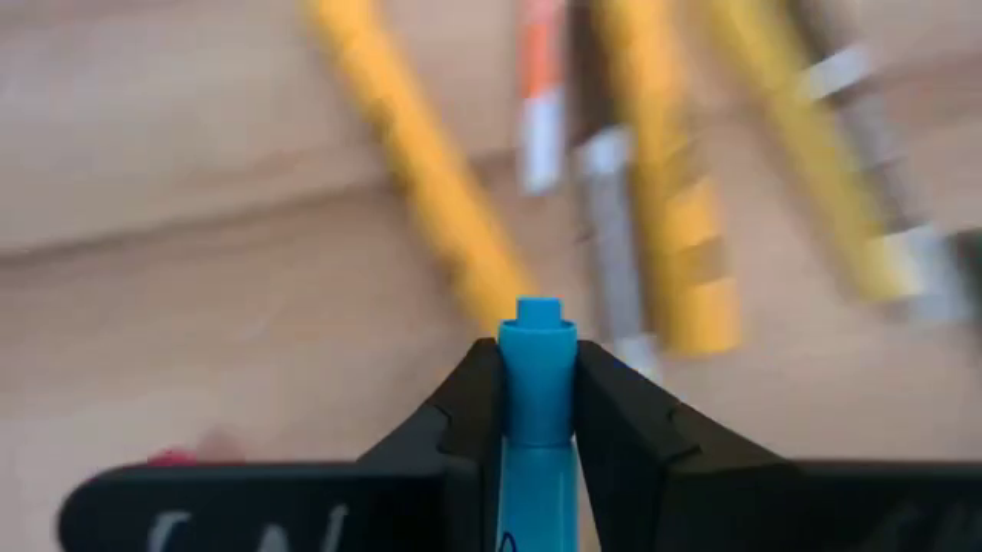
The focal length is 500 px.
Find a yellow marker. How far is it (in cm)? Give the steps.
Location: (465, 235)
Endpoints: (396, 171), (449, 142)
Size in pixels = √((449 - 396)² + (171 - 142)²) = 60 px
Actual size ≈ 1.7 cm
Distance = focal length · actual size / size in pixels = 500 · 1.7 / 60 = 14.2 cm
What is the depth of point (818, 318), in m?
0.157
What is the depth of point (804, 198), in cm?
16.0
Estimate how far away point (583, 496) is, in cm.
14.4
